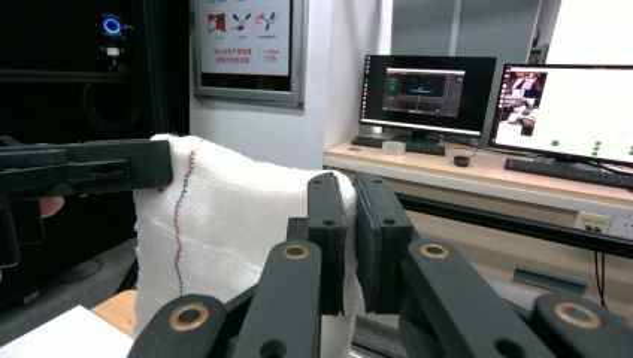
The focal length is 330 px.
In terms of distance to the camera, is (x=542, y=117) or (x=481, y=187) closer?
(x=481, y=187)

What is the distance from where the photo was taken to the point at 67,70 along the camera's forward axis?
1246 mm

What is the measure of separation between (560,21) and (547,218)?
1.984 metres

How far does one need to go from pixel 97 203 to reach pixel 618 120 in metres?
2.383

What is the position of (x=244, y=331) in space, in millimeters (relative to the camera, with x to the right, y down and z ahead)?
(-11, 23, 48)

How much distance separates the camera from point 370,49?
67.93 inches

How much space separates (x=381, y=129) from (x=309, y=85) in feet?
1.940

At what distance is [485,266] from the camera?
4.145 ft

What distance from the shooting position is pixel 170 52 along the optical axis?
4.663 feet

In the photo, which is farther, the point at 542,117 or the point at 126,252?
the point at 126,252

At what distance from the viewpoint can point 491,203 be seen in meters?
1.162

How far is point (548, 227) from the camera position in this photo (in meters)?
0.829

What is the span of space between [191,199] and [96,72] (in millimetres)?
1424

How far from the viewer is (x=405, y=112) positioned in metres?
1.631

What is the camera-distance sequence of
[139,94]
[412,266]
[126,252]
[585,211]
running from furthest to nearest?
1. [126,252]
2. [139,94]
3. [585,211]
4. [412,266]

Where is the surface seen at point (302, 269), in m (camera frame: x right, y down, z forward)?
(-0.003, 0.018, 0.064)

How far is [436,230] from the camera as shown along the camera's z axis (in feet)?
4.334

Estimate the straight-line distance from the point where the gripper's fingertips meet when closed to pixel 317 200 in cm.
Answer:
2.4

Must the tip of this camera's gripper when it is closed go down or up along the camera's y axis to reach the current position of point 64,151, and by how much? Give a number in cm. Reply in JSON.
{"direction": "up", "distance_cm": 1.9}

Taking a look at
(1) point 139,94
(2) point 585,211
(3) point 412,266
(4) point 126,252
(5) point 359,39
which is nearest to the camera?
(3) point 412,266

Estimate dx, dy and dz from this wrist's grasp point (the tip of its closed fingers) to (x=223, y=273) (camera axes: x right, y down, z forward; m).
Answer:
(-0.055, 0.041, 0.050)

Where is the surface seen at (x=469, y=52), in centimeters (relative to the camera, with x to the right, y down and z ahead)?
(76.0, -62.3, 159.5)

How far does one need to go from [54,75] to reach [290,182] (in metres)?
1.406

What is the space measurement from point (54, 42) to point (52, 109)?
249 millimetres

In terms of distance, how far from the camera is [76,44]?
1.256 metres

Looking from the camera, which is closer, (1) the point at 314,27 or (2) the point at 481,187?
(2) the point at 481,187

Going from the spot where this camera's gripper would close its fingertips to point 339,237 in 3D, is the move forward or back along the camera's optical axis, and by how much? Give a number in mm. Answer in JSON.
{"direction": "back", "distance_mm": 35}
